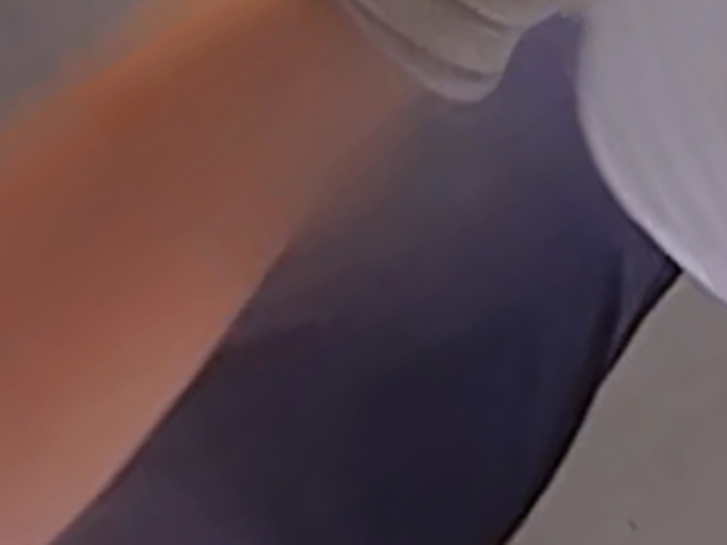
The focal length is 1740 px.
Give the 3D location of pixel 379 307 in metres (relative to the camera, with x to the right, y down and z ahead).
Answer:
(0.005, 0.010, 0.515)

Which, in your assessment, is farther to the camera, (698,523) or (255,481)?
(698,523)

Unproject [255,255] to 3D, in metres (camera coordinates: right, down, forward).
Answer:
(-0.021, -0.003, 0.332)

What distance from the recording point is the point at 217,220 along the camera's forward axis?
1.059 feet

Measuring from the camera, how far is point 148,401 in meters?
0.355

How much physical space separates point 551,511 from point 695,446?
0.084 m

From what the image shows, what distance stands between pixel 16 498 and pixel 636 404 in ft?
1.990

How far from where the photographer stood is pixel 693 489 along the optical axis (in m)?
0.916

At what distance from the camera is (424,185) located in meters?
0.508

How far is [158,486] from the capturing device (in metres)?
0.511

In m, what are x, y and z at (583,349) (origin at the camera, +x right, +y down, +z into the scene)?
(0.069, 0.024, 0.542)

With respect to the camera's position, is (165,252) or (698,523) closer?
(165,252)

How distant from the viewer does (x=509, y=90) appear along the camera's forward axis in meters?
0.502

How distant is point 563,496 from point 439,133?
449mm

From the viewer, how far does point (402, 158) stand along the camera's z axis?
0.506 m

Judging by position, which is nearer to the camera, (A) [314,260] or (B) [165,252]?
(B) [165,252]

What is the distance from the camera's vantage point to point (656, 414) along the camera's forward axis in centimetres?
92.6

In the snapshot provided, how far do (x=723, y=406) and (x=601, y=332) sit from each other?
1.323 feet

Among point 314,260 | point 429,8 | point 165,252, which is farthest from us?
point 314,260

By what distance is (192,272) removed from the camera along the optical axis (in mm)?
333

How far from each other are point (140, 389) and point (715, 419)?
24.36 inches

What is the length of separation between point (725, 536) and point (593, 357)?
0.395m

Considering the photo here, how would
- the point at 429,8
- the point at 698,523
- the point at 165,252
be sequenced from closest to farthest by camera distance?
the point at 429,8
the point at 165,252
the point at 698,523
